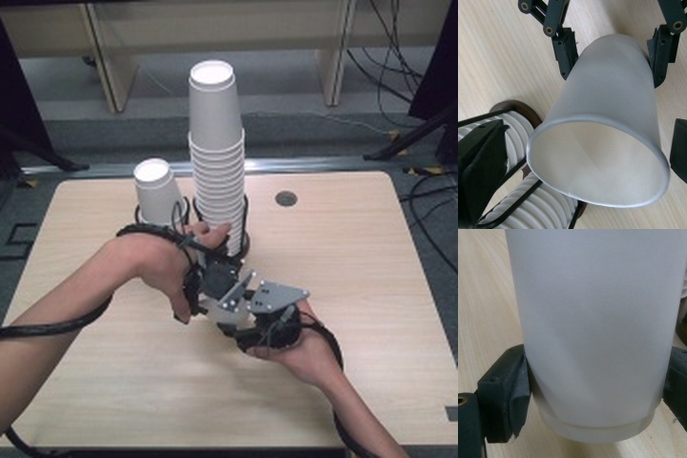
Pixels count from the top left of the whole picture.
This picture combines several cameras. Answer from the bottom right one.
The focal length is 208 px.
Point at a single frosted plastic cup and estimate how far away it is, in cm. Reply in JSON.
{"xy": [598, 324], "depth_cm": 5.9}
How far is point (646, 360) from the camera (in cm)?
6.7
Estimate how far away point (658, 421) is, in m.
0.146
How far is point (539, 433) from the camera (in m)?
0.132
